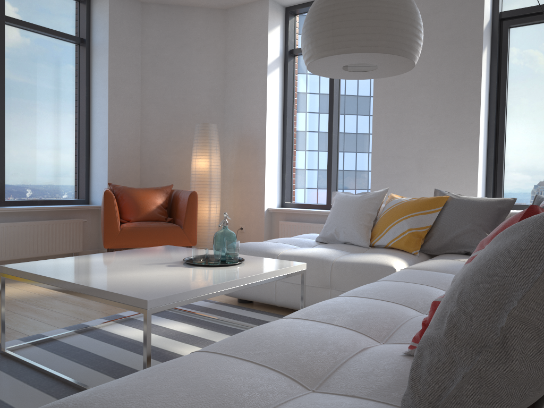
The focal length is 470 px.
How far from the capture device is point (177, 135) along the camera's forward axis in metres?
5.71

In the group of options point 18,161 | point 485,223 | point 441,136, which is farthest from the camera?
point 18,161

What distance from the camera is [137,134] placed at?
18.3ft

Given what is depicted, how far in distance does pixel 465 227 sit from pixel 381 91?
200cm

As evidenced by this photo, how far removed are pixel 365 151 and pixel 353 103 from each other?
567 mm

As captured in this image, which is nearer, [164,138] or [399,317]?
[399,317]

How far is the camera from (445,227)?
10.3 ft

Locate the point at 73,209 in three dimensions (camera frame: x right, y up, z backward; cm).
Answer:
(-213, -6, -503)

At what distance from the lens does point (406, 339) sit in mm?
1396

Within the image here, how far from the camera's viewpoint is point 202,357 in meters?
1.19

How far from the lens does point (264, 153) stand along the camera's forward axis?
5.45 meters

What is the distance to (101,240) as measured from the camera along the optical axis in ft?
17.6

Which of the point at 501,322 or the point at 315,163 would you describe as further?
the point at 315,163

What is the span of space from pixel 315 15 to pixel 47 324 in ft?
7.63

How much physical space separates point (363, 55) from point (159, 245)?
297 cm

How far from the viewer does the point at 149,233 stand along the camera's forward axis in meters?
4.43

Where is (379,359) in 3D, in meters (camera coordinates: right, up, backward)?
(0.27, -0.39, -1.18)

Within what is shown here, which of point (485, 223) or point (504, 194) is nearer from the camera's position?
point (485, 223)

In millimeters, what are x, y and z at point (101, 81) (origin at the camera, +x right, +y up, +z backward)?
(-1920, 1387, -5312)

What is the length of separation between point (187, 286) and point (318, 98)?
4.07 metres

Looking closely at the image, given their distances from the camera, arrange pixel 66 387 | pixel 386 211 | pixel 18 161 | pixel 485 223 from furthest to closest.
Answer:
pixel 18 161, pixel 386 211, pixel 485 223, pixel 66 387

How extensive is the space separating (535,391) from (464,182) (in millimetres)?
3738

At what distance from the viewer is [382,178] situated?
15.2 ft
